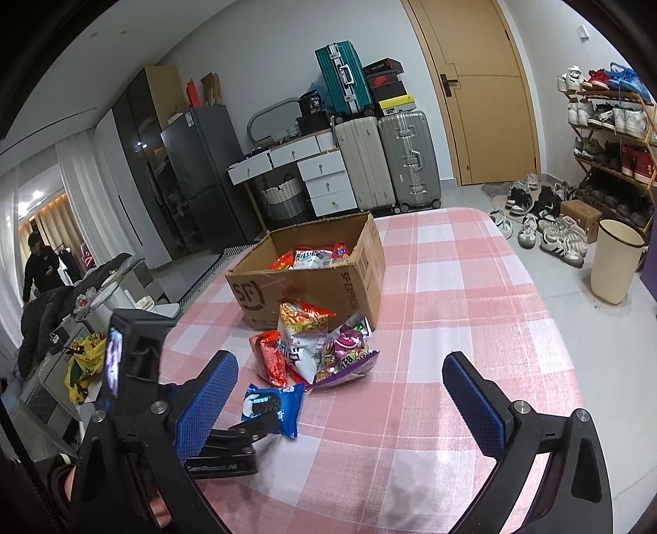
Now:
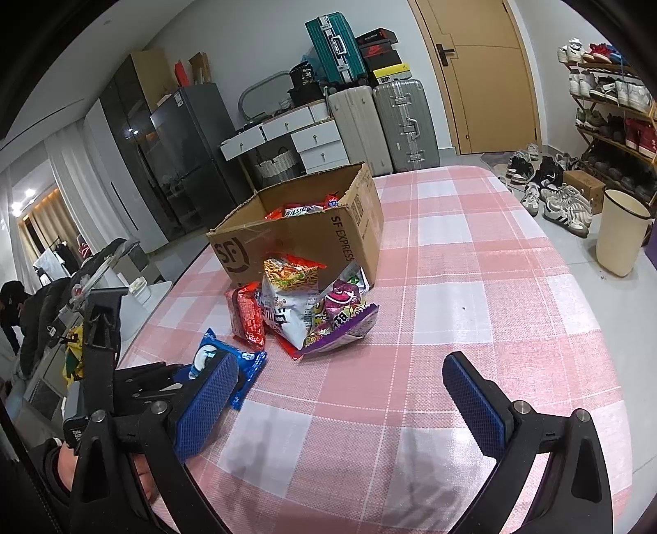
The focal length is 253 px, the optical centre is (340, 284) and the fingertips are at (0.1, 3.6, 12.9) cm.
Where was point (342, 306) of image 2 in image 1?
[349, 350]
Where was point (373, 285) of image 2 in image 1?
[374, 328]
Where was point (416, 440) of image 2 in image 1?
[407, 460]
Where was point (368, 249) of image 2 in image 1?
[371, 298]
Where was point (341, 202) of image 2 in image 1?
[350, 259]
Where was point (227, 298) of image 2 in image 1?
[251, 343]
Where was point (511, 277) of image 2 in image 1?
[495, 322]
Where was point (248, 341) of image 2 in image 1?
[271, 384]
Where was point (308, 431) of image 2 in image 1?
[317, 451]
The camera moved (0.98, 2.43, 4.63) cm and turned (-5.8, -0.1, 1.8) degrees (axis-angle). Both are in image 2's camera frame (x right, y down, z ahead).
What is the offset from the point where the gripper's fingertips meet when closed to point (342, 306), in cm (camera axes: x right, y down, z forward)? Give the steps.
In image 1: (349, 350)
Lens distortion: too large to triangulate
Depth ≈ 23.4 cm
Right of the camera = (x - centre x) · depth / focal length = (342 - 340) · 23.4 / 253 = 0.2 cm
Down from the camera = (y - centre y) · depth / focal length = (306 - 284) · 23.4 / 253 = 2.0 cm
From the fingertips = (right, down, depth) - fingertips = (0.2, 2.0, 23.4) - (0.1, 3.6, 12.9) = (0.1, -1.6, 10.5) cm
Would the fingertips close on that exact spot? no
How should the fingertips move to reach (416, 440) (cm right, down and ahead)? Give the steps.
In image 1: (407, 460)
Lens distortion: too large to triangulate
Depth ≈ 16.4 cm
Right of the camera ≈ 6.0 cm
Down from the camera ≈ 12.3 cm
From the fingertips = (right, down, depth) - fingertips = (6.0, 12.3, 16.4) - (0.1, 3.6, 12.9) = (5.9, 8.7, 3.5) cm
Would the fingertips close on that exact spot? no
